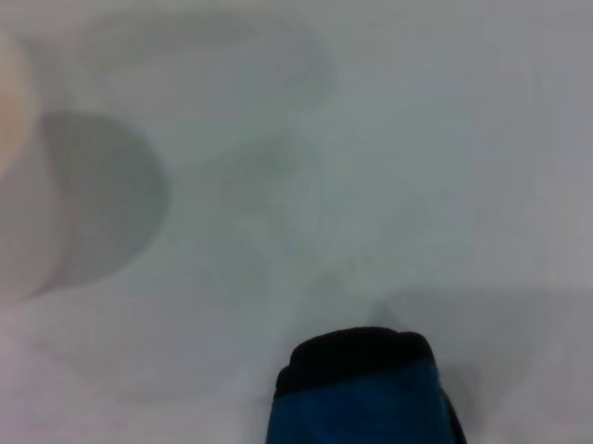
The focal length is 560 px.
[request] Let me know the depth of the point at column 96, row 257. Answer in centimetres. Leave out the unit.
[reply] 21.0
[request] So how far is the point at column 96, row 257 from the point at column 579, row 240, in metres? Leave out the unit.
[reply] 0.195
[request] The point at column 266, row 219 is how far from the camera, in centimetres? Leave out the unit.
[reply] 22.4
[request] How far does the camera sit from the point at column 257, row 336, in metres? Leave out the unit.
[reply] 0.207
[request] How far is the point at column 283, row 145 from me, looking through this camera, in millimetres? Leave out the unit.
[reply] 238
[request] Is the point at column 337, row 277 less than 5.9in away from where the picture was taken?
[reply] No.
